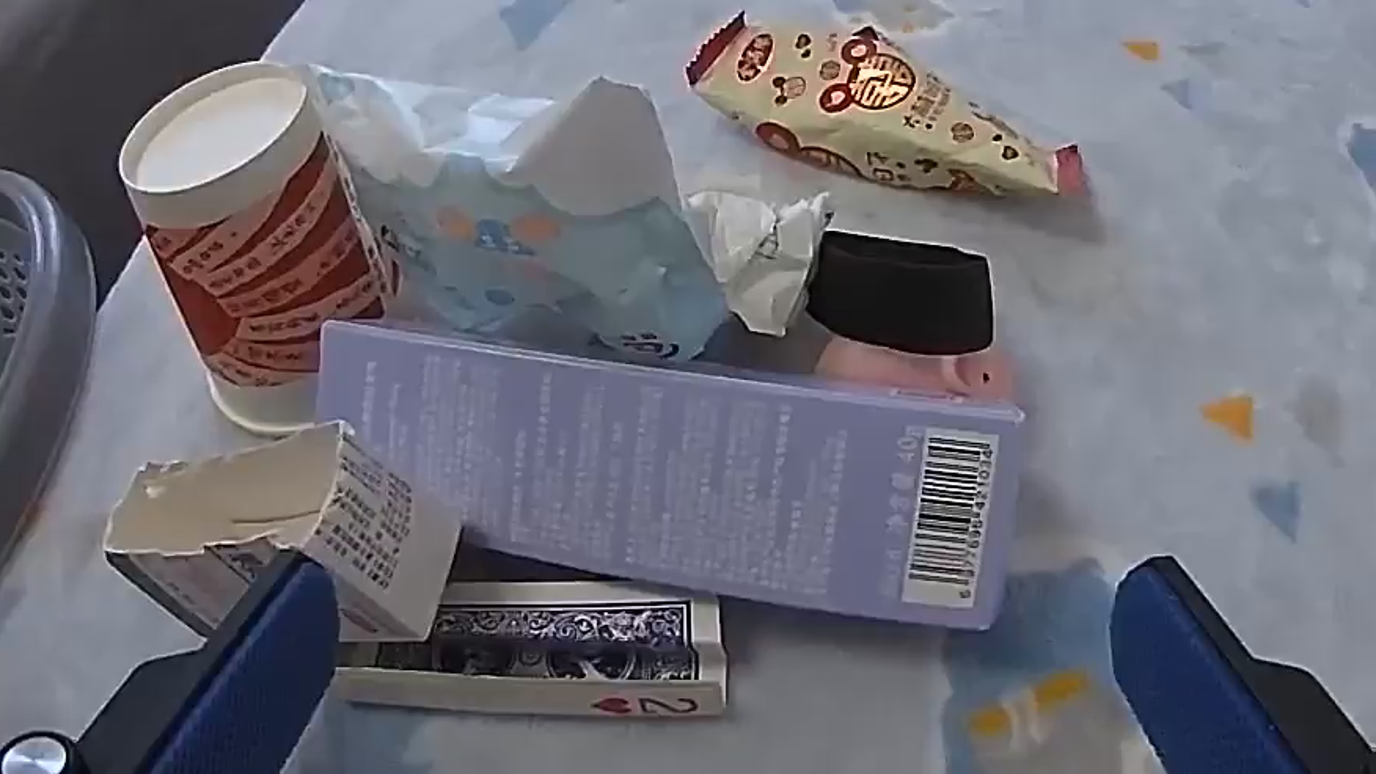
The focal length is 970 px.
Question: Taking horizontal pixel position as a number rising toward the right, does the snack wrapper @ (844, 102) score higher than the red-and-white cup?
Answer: yes

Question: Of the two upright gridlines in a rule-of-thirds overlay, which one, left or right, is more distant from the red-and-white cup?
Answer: right

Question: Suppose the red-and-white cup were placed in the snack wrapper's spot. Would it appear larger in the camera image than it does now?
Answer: no

